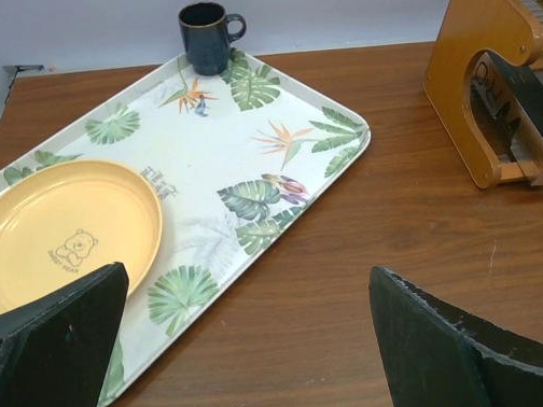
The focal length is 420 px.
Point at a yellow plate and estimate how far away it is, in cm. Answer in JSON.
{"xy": [80, 215], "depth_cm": 45.8}
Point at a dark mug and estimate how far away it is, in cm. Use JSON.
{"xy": [204, 19], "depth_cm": 57.0}
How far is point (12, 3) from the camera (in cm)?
57.3
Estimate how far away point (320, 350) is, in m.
0.38
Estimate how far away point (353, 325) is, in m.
0.39
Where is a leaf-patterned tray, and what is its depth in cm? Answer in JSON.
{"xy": [237, 149], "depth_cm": 51.4}
